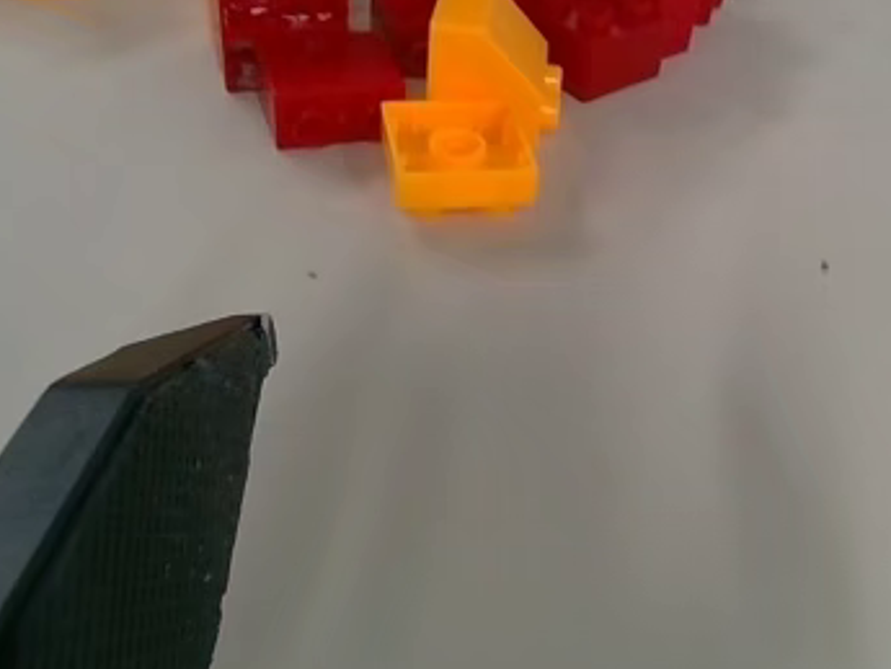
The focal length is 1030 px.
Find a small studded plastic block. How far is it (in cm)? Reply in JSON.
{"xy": [463, 158], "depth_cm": 22.3}
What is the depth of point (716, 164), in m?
0.26
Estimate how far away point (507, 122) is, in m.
0.23
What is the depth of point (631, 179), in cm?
25.1
